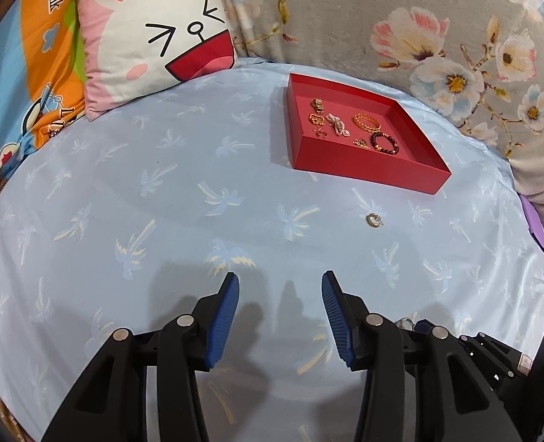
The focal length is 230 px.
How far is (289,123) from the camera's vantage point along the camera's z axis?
33.7 cm

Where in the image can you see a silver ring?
(404, 323)

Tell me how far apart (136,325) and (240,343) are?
0.08 metres

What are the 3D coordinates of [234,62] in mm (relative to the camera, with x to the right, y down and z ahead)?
(-90, -365, 432)

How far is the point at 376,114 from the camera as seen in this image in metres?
0.42

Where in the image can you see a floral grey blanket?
(445, 36)

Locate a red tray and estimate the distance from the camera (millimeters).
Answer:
(368, 165), 258 millimeters

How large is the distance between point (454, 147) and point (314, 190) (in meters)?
0.44

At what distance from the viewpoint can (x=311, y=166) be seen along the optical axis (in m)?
0.27

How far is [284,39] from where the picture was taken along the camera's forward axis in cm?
43.7

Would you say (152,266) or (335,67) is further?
(335,67)

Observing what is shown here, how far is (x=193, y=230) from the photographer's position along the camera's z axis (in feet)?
0.65

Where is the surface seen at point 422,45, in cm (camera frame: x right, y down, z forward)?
(35.2, -41.6, 32.8)

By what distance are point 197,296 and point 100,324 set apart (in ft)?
0.29

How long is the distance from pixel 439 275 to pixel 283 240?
188mm

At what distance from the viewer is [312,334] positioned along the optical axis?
0.16 meters

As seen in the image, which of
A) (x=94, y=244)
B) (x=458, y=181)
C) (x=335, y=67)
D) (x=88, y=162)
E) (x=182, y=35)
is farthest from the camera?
(x=335, y=67)

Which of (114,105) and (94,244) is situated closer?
(94,244)

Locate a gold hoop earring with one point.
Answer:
(373, 220)

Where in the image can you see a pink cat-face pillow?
(157, 39)

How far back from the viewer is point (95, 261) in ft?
0.52

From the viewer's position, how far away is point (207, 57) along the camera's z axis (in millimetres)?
369
